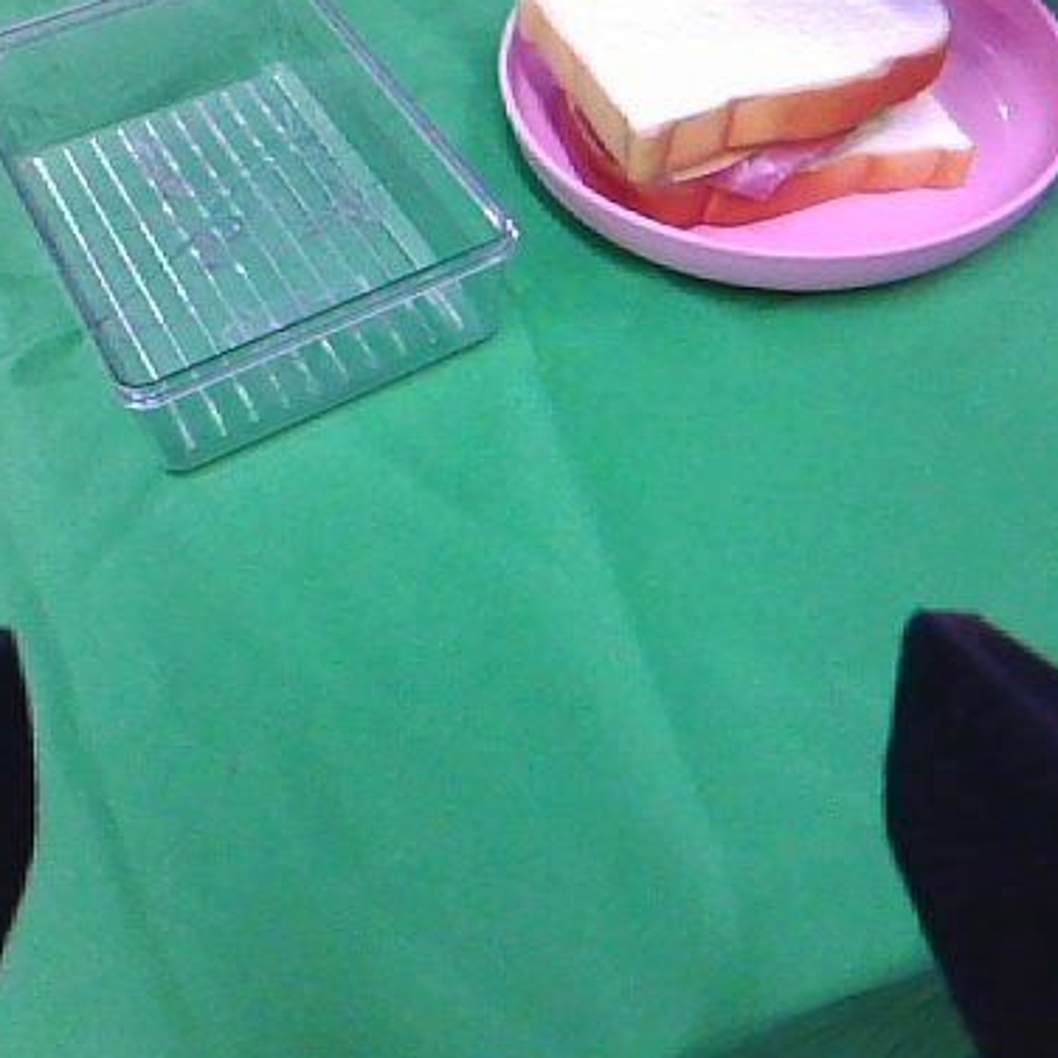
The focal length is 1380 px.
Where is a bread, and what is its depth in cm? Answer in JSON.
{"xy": [702, 60], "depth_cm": 48.0}
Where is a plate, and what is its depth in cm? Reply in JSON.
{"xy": [1014, 88], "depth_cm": 52.5}
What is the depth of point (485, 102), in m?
0.552
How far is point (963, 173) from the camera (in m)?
0.500
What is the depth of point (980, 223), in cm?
45.8
